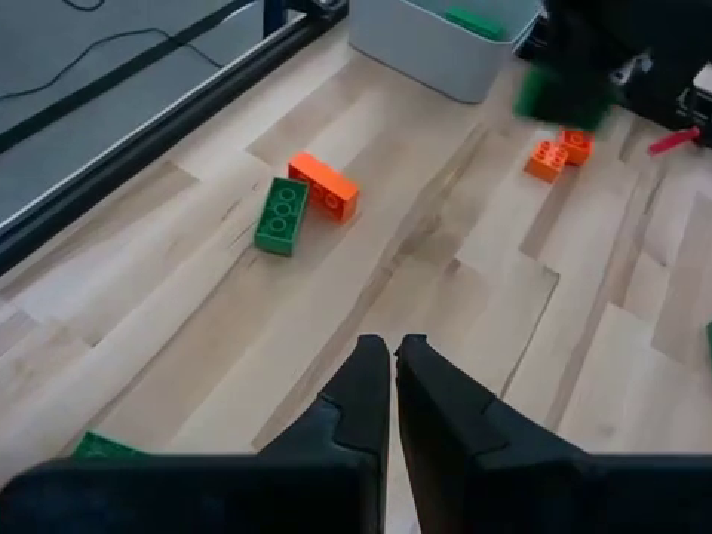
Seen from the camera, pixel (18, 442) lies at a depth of 29.6 centimeters.
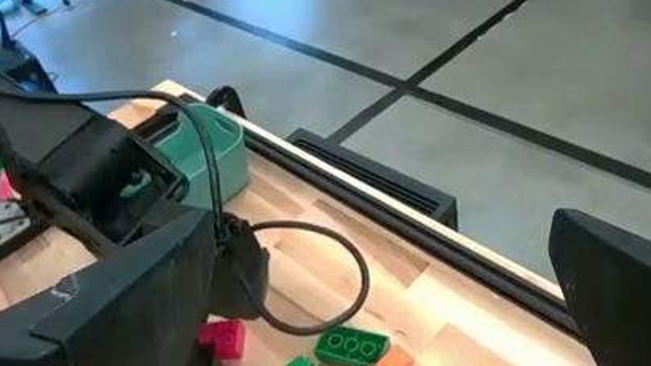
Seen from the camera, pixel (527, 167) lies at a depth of 177.3 centimeters.
